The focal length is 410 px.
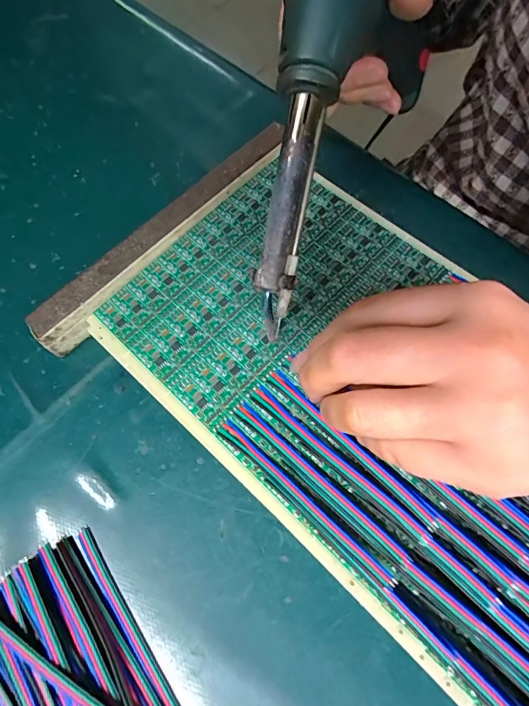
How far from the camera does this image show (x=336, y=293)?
23.0cm

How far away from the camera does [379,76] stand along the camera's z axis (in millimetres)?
215

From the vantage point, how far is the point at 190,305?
0.23m

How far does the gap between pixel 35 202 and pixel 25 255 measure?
4.6cm

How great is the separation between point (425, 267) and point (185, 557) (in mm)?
197

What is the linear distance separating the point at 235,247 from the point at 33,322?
0.390 ft

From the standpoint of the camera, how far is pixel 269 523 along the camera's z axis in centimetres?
20.1

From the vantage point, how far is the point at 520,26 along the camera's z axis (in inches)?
8.05

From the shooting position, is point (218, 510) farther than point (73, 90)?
No

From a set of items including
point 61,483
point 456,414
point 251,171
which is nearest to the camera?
point 456,414

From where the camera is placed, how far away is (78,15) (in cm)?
36.2

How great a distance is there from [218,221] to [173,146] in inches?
3.84

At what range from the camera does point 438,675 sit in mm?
177

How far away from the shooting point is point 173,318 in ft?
0.73

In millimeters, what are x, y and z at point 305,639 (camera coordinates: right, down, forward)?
(17, 125, 183)

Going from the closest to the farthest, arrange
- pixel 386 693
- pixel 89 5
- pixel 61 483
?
1. pixel 386 693
2. pixel 61 483
3. pixel 89 5

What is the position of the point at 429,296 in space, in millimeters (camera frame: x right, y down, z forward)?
(60, -21, 155)

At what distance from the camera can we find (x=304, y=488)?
7.61 inches

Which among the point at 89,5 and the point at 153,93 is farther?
the point at 89,5

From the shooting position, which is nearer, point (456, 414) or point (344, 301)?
point (456, 414)

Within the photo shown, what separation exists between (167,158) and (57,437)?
20.7 cm

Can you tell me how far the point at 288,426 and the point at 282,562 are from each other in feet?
0.20

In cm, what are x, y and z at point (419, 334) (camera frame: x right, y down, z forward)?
(5.2, -0.7, 14.3)
